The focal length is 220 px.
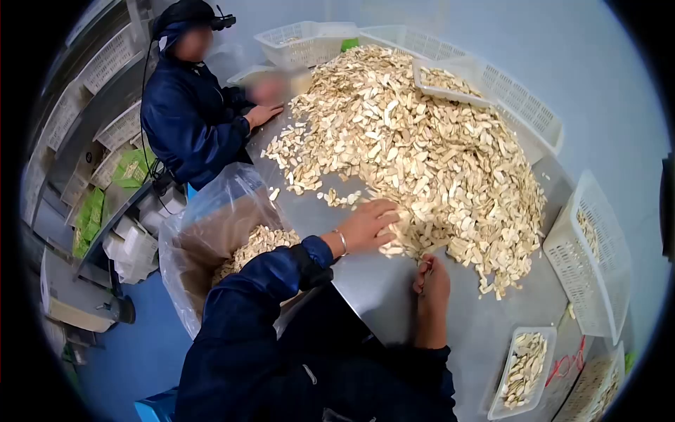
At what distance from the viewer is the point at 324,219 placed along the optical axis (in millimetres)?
535

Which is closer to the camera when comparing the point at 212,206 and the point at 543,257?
the point at 543,257

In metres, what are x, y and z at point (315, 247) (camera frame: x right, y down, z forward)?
(-0.064, 0.074, 0.402)

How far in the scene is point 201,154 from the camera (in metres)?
0.516

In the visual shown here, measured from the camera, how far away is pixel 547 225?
498 mm

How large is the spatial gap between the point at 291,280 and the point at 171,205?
4.051 ft

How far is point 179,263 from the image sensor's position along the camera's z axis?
52.4 centimetres

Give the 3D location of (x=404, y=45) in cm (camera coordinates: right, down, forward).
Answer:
(34.1, -100.0, 101.4)

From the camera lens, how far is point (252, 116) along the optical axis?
0.661m

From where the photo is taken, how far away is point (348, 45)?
3.317ft

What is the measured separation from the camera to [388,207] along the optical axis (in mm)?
496

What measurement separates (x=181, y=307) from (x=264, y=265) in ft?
1.324

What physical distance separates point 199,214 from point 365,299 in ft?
1.975

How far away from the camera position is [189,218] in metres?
0.581

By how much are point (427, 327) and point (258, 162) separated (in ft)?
2.098

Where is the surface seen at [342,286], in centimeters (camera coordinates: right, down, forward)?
(-1.5, 17.2, 45.2)

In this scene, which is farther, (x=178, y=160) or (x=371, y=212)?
(x=178, y=160)

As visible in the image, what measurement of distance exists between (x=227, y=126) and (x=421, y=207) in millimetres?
632

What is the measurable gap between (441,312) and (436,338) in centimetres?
5.4

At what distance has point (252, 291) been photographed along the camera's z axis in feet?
1.013
